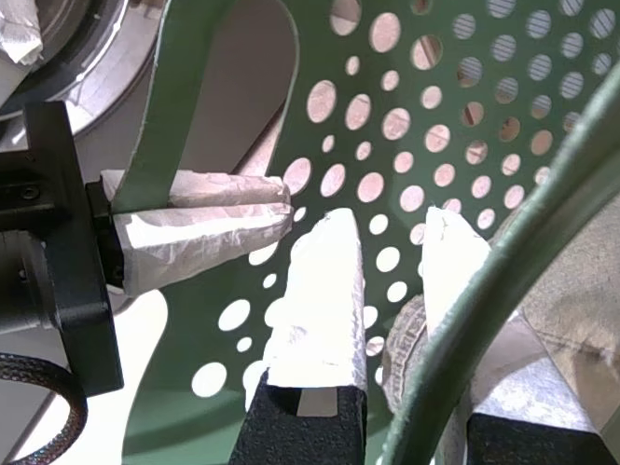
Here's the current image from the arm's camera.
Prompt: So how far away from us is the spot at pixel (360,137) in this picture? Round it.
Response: Around 0.25 metres.

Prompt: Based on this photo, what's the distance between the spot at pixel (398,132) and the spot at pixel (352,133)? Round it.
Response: I'd say 0.02 metres.

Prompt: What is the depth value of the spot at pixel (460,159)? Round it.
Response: 0.27 metres, roughly.

